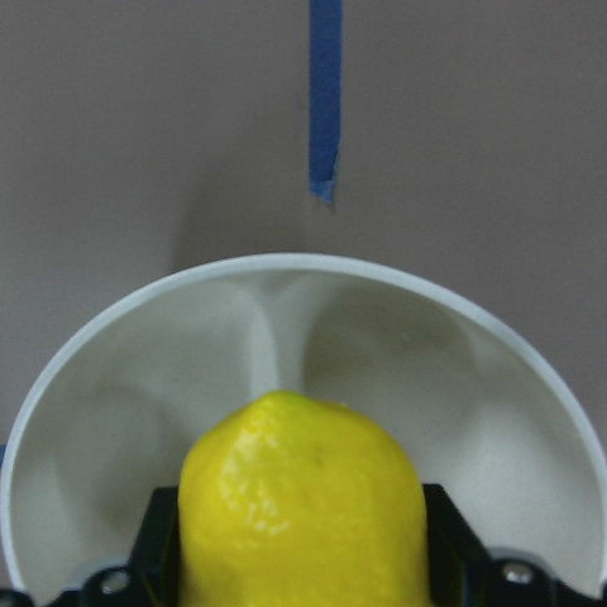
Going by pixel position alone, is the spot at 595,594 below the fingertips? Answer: Yes.
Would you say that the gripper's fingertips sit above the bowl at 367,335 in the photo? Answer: No.
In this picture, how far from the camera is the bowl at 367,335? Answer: Roughly 202 mm from the viewpoint.
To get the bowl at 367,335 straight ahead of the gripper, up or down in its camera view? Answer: That's a move up.
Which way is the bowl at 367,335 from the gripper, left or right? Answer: The bowl at 367,335? right.
